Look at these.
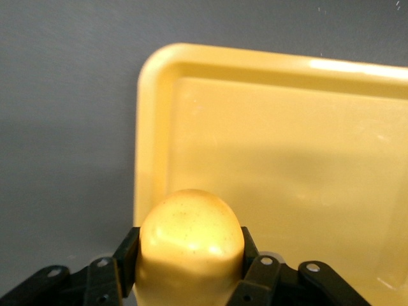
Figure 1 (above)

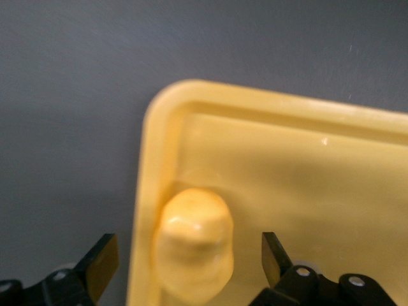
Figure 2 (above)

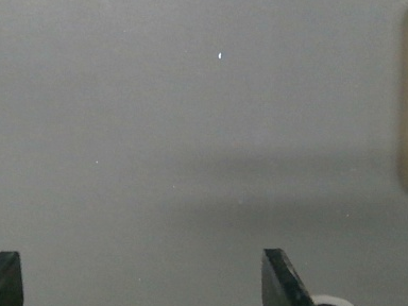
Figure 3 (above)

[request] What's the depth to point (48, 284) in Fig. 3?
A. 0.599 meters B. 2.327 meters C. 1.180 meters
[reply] A
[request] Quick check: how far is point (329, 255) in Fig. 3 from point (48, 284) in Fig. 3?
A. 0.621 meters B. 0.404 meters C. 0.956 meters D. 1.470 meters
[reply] B
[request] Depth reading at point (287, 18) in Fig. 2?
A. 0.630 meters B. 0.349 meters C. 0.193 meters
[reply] C
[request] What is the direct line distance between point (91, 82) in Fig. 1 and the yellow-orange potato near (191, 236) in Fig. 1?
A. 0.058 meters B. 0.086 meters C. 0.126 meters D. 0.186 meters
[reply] D
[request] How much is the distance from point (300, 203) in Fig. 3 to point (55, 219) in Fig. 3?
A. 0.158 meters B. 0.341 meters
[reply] B
